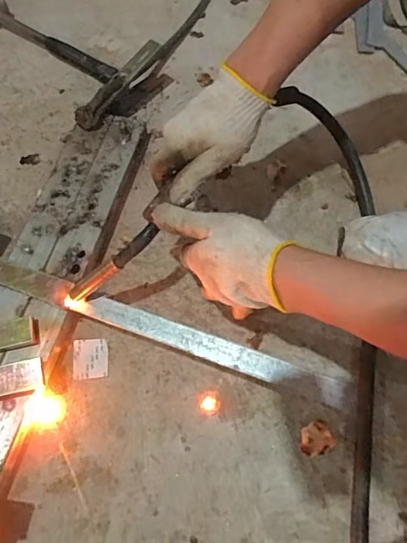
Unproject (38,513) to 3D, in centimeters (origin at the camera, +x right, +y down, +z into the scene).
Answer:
(-16.8, 24.1, 47.7)

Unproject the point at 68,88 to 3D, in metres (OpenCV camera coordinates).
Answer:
(-0.217, -0.296, 0.693)

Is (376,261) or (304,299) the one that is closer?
(304,299)

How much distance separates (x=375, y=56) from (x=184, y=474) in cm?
68.3

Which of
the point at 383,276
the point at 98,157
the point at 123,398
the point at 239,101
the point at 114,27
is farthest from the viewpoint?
the point at 114,27

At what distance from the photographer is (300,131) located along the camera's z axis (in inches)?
26.69

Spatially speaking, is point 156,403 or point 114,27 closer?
point 156,403

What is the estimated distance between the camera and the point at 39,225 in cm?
56.2

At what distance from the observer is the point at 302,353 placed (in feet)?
1.817

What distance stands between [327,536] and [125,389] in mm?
243

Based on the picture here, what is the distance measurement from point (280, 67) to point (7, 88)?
1.579ft

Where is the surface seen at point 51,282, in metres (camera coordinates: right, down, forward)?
(-0.176, 0.011, 0.518)

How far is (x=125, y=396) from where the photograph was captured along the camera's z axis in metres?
0.525

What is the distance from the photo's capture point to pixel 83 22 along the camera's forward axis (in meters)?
0.754

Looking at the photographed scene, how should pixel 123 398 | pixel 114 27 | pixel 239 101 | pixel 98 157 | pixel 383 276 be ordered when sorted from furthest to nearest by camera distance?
pixel 114 27
pixel 98 157
pixel 123 398
pixel 239 101
pixel 383 276

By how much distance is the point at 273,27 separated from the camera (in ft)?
1.346

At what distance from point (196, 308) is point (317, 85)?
0.413 meters

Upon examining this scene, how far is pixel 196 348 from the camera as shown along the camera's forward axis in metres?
0.490

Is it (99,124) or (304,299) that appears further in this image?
(99,124)

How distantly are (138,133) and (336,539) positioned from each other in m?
0.516

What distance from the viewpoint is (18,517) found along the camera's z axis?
47.3 cm

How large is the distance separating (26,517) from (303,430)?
29.7 cm

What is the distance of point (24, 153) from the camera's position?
2.095 ft
